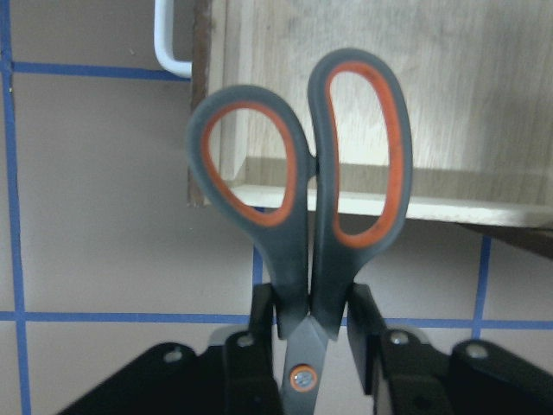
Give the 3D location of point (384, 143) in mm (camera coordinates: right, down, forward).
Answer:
(84, -53, 339)

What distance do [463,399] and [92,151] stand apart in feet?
1.286

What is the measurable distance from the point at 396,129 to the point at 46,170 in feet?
1.211

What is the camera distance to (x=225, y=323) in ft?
1.399

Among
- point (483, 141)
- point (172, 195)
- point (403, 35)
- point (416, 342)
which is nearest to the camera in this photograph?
point (416, 342)

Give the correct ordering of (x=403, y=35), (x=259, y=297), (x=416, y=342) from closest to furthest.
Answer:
(x=416, y=342) < (x=259, y=297) < (x=403, y=35)

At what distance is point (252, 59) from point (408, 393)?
315 millimetres

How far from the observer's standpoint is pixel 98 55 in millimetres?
385

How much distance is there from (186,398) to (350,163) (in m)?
0.276

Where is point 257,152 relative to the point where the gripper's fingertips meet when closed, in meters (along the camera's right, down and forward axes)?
(-0.034, -0.086, 0.198)

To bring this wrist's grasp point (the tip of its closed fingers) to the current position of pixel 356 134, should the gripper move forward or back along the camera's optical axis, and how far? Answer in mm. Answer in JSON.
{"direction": "forward", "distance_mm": 177}

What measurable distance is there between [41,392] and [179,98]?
0.345 meters

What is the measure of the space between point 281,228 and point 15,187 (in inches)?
14.60

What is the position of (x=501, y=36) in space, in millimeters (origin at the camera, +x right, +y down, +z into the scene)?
(175, -136, 324)

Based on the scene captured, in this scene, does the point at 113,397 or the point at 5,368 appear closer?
the point at 113,397

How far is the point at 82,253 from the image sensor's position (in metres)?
0.412

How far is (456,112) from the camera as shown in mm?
351

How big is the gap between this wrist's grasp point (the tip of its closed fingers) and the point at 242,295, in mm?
274

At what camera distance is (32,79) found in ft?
1.268

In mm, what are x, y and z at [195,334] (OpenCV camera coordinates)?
(-93, 135, 427)

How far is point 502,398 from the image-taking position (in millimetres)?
92

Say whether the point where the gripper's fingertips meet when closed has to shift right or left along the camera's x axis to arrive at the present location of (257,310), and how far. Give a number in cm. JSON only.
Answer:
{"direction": "left", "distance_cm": 2.0}

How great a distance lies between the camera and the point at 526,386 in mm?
90

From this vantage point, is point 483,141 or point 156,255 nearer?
point 483,141

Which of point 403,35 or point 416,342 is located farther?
point 403,35

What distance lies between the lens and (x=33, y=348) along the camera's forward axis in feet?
1.392

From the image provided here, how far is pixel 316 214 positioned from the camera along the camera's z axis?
148 millimetres
